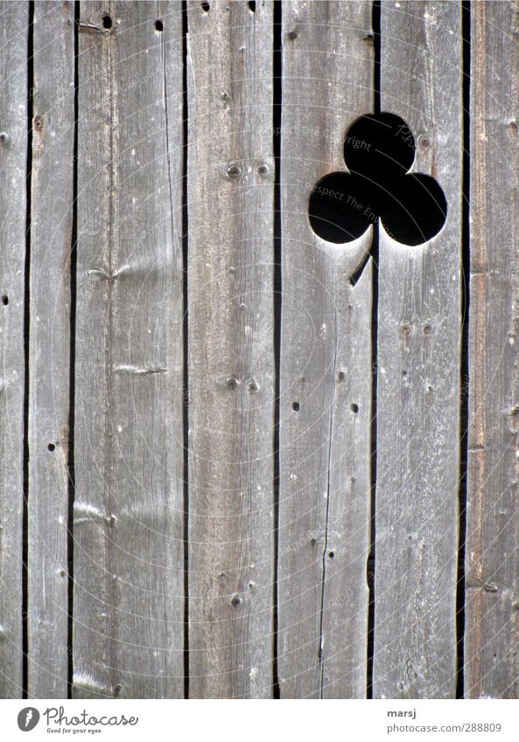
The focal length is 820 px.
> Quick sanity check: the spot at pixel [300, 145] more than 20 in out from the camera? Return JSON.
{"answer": true}
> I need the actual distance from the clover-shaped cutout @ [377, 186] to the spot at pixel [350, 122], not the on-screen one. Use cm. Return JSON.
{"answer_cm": 8.6}
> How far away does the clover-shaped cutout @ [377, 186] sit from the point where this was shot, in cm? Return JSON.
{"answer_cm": 104.6}
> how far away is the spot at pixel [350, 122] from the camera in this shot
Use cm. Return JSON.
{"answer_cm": 102.7}
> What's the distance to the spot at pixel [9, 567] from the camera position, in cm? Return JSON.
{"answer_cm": 107.1}
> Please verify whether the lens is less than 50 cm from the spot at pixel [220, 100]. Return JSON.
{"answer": false}
